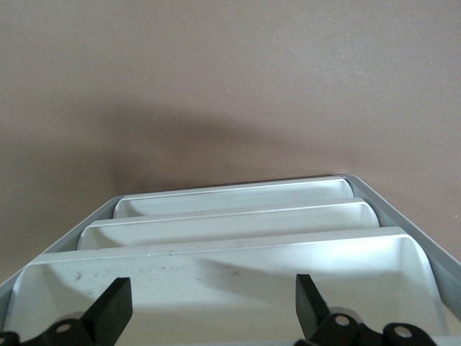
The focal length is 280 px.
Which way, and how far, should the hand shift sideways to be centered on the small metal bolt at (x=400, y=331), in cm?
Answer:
Just about 6.8 centimeters right.
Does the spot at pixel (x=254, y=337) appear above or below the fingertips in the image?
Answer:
The spot at pixel (x=254, y=337) appears below the fingertips in the image.
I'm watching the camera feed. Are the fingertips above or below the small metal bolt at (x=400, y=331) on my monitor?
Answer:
The fingertips appear above the small metal bolt at (x=400, y=331) in the camera image.
